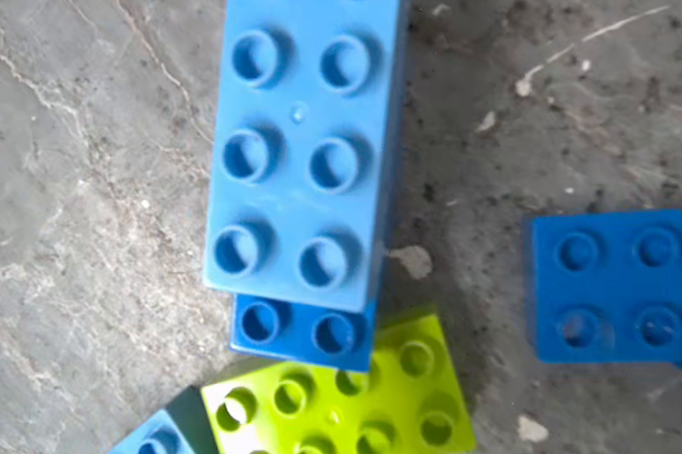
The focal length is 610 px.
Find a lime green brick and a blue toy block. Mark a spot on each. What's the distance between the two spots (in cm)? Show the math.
Lime green brick: pixel (296, 410), depth ≈ 15.1 cm
Blue toy block: pixel (308, 120), depth ≈ 11.0 cm
Difference in the image plane ≈ 6.0 cm
Depth difference = 15.1 − 11.0 = 4.1 cm
Total distance = √(difference in the image plane² + depth difference²) = √(6.0² + 4.1²) = 7.3 cm
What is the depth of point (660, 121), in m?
0.151
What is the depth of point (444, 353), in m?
0.146
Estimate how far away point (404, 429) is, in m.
0.148
